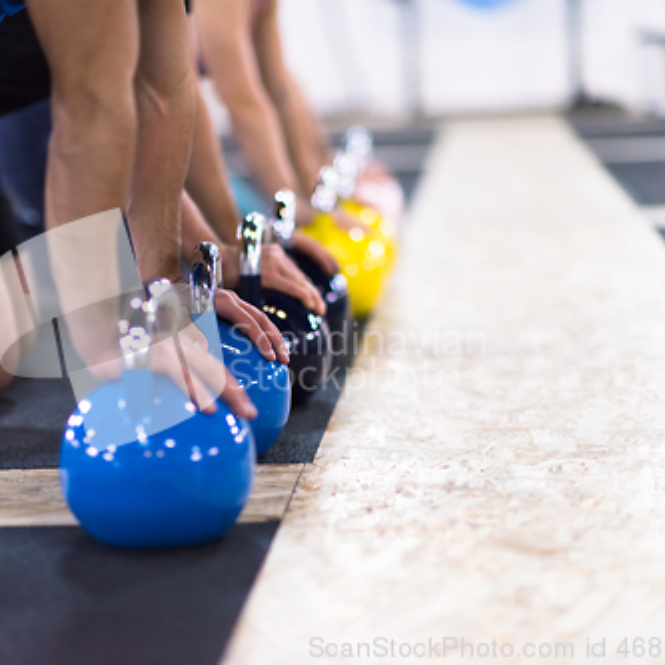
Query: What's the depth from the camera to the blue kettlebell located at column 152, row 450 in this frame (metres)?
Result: 1.762 m
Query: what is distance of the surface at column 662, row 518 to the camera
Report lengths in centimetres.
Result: 182.9 cm
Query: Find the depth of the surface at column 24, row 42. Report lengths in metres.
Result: 2.321 m
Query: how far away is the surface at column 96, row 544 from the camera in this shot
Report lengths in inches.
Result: 72.8 in
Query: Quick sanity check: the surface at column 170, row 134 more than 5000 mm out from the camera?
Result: no
